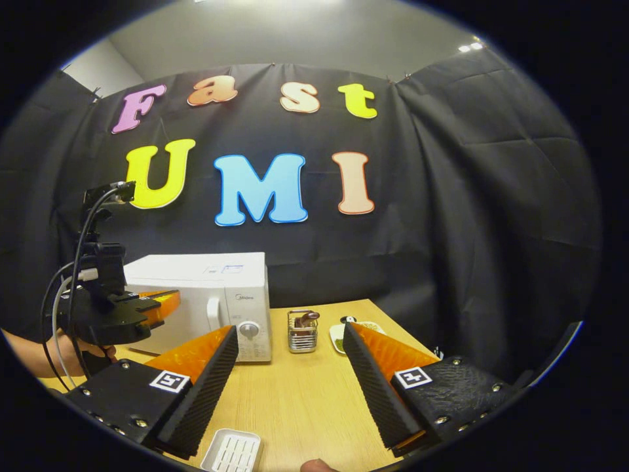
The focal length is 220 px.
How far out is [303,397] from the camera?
0.952 ft

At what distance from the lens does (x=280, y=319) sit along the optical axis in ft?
2.084

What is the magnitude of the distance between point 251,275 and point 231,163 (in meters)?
0.532

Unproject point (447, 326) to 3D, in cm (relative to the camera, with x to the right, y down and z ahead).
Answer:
(60.2, 43.5, 70.8)

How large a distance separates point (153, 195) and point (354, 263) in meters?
0.861

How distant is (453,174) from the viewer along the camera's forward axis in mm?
705

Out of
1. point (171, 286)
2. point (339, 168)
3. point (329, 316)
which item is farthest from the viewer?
point (339, 168)

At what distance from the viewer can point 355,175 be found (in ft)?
2.757

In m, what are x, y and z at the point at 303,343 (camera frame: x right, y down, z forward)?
(-0.021, 0.305, 0.460)

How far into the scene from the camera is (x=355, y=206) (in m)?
0.838

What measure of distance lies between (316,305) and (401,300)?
0.382 meters

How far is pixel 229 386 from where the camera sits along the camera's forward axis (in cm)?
29.5

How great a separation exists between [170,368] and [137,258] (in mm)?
827

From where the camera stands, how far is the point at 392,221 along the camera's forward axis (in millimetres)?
872

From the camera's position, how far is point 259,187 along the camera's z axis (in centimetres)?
74.4

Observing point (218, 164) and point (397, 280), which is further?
point (397, 280)

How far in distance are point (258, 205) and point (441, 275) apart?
0.816 meters

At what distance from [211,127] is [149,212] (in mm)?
466

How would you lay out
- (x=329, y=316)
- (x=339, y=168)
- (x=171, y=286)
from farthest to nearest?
(x=339, y=168) > (x=329, y=316) > (x=171, y=286)

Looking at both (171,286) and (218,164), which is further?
(218,164)

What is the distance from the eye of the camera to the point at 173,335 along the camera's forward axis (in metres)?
0.330

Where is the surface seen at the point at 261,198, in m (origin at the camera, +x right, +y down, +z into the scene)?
(-0.195, -0.160, 0.746)

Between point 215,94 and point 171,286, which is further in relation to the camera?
point 215,94
